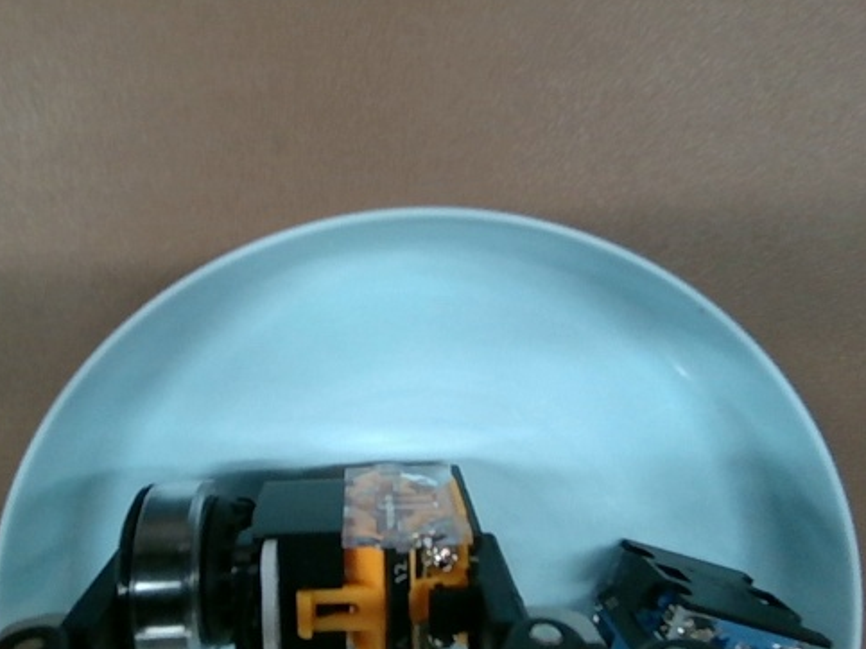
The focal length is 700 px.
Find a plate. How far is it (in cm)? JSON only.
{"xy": [502, 346], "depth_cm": 15.5}
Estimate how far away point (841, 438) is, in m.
0.162
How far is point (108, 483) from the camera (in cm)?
15.6
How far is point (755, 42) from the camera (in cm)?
15.1
